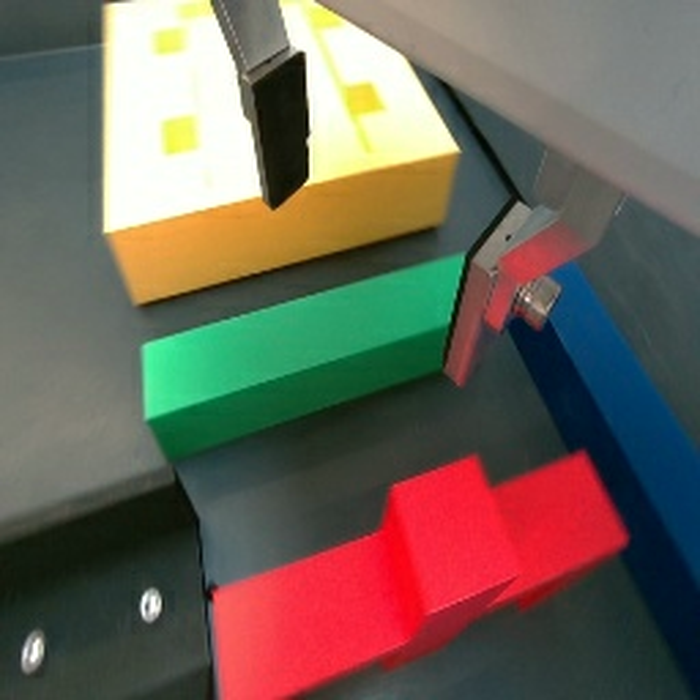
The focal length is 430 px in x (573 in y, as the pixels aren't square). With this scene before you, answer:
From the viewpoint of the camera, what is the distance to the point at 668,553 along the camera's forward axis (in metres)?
0.199

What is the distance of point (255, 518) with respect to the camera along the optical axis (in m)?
0.229

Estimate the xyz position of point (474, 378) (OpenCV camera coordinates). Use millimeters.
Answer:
(85, 14, 275)

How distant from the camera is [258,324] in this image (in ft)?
0.790

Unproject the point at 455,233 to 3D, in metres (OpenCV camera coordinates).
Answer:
(0.089, -0.068, 0.334)

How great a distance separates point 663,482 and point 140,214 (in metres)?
0.301

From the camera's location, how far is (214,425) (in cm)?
23.4

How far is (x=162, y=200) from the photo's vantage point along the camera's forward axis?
0.259 metres

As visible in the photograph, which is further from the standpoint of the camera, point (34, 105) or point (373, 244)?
point (34, 105)

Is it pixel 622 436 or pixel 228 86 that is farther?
pixel 228 86

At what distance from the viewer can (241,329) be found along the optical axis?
23.9 cm

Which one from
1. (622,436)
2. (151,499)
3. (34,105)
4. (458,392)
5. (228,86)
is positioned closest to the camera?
(151,499)

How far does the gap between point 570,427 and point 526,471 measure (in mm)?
33

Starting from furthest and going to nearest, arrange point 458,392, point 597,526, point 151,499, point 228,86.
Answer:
point 228,86 > point 458,392 > point 151,499 > point 597,526

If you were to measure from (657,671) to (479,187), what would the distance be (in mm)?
273

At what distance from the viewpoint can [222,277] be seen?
295 millimetres

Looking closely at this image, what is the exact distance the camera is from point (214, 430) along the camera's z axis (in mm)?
237

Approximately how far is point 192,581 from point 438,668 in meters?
0.122

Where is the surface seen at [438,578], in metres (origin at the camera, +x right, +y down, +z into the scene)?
(0.028, 0.050, 0.123)

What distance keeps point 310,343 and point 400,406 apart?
6.7cm

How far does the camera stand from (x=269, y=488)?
0.237m

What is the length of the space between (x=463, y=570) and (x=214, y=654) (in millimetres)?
134

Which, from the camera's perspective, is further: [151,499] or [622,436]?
[622,436]
